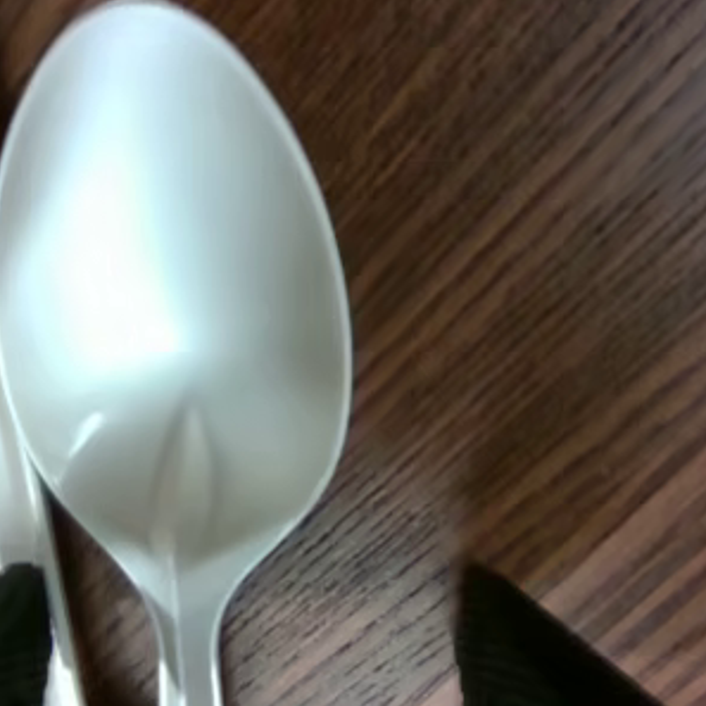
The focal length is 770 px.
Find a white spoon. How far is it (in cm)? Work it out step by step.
Pixel: (167, 274)
Endpoints: (108, 5), (227, 599)
Span in pixels = √((227 − 108)² + (599 − 5)²) = 606 px
True span ≈ 7.0 cm
Distance = focal length × true span ÷ span in pixels = 770 × 7.0 ÷ 606 = 8.9 cm
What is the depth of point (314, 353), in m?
0.086
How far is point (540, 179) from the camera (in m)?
0.080
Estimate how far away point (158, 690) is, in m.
0.105
